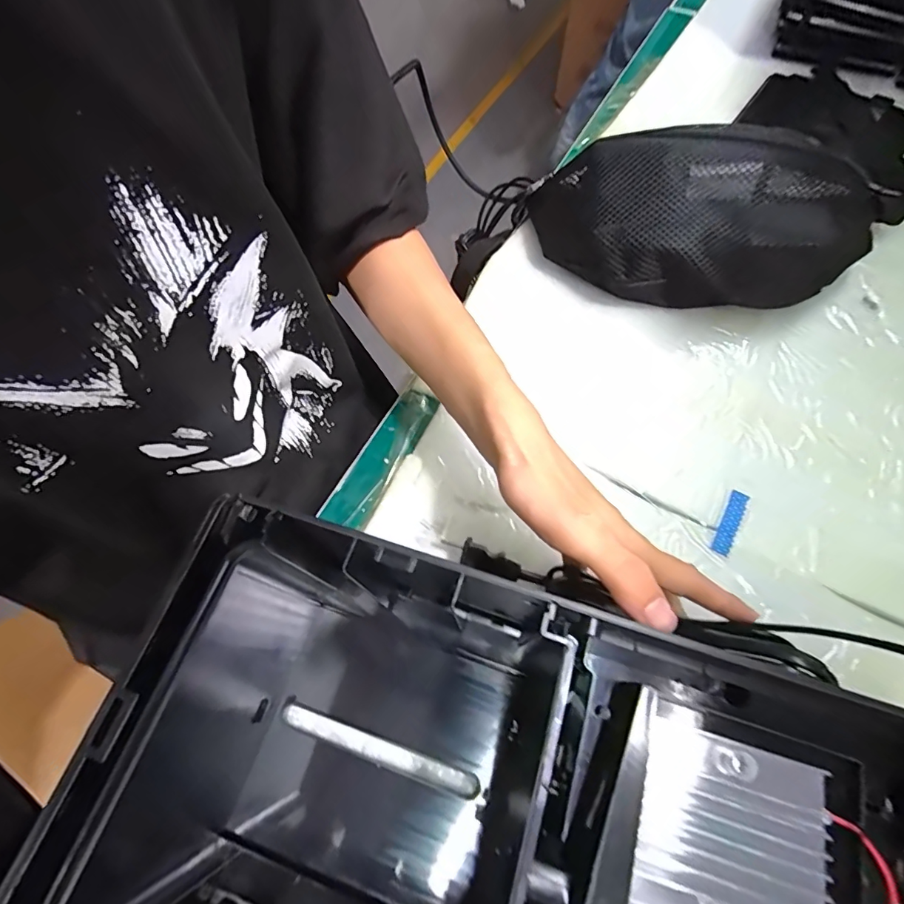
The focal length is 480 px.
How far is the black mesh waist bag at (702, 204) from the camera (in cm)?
39.4
